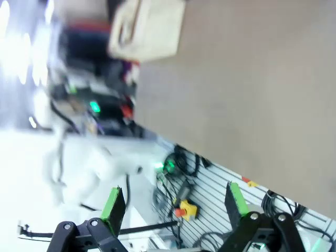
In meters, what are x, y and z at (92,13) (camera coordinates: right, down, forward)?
(-0.891, -1.356, 1.846)

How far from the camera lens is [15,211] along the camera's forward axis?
113.0 centimetres

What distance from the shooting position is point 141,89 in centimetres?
105.4

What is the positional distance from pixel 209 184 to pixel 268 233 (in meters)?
0.703

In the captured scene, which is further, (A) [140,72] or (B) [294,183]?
(A) [140,72]

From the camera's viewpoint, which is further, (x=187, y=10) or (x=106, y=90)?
(x=106, y=90)

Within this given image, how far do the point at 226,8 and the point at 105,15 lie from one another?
6.427 feet

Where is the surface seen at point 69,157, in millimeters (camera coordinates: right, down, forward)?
(-814, 237, 1411)

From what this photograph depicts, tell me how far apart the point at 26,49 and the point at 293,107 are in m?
3.749

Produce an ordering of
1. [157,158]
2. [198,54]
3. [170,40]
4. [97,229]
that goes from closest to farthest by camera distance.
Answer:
[97,229] → [198,54] → [170,40] → [157,158]

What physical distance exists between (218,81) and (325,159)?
0.386 m

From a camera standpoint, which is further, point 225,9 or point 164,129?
point 164,129

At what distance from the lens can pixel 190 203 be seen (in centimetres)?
84.3

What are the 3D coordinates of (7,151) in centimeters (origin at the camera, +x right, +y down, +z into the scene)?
(-127.7, 18.3, 112.0)

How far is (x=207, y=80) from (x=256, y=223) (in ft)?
1.873

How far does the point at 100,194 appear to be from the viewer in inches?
58.98

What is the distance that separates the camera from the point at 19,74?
8.234ft

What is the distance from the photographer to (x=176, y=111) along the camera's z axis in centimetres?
75.2

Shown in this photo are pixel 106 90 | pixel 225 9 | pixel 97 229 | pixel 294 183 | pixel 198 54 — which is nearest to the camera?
pixel 97 229

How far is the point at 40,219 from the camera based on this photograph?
1253mm

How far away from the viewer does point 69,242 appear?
0.077 m

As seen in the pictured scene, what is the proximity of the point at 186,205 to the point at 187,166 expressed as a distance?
0.185 metres

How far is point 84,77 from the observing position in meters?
1.713
